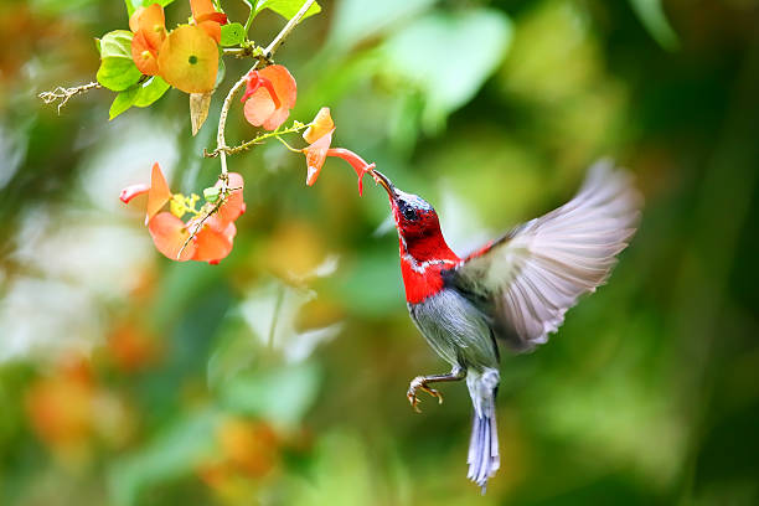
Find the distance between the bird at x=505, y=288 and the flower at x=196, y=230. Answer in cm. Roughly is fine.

about 14 centimetres

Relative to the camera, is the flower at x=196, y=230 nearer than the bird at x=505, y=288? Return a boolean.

true

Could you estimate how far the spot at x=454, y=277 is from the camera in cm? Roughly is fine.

about 49 centimetres

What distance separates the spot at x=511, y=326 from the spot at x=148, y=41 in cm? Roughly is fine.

about 17 centimetres

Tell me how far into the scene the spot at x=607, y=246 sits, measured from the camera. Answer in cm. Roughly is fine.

about 46 centimetres

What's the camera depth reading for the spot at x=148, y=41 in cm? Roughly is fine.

about 40 centimetres

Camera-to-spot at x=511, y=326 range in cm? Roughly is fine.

about 50 centimetres

